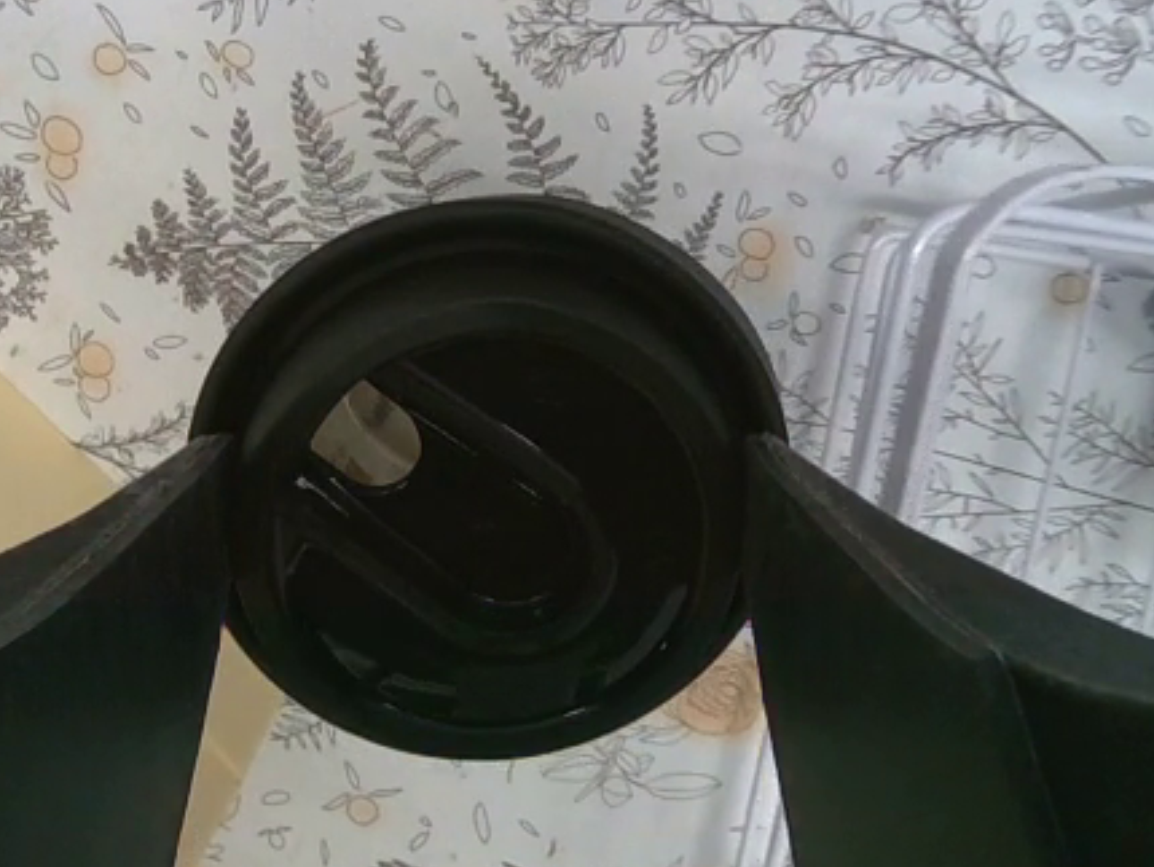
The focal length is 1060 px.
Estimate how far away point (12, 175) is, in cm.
27.8
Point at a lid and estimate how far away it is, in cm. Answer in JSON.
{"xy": [489, 403], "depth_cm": 14.1}
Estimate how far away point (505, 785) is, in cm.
30.0
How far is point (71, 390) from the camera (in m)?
0.288
